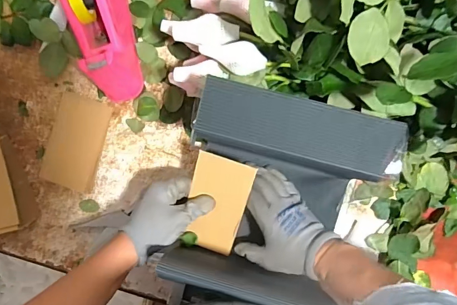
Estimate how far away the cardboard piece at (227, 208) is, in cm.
50.6
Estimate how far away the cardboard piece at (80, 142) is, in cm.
58.5
